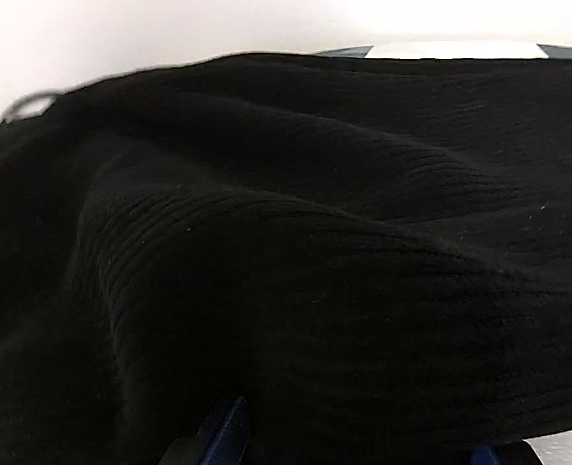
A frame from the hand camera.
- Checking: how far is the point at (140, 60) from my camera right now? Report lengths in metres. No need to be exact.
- 0.33 metres
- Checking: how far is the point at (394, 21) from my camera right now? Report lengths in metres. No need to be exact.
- 0.29 metres
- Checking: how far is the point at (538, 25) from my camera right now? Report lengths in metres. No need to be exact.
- 0.26 metres
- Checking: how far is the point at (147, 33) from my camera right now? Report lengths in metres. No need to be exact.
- 0.31 metres
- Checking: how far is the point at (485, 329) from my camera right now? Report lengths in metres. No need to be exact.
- 0.08 metres
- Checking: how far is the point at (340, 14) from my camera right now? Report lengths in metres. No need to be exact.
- 0.29 metres
